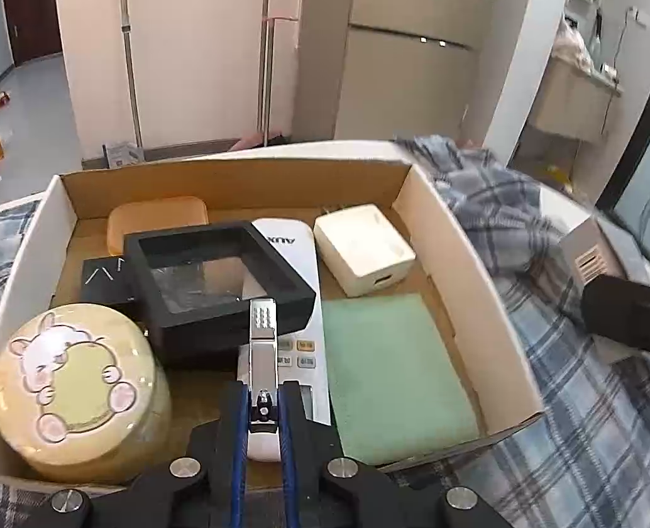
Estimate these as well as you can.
<question>Can the camera see the round yellow tin right now? Answer yes or no.</question>
<answer>yes</answer>
<question>depth of the white adapter</question>
<answer>22.0 centimeters</answer>
<question>What's the depth to the open cardboard box at [476, 271]?</question>
<answer>20.0 centimeters</answer>
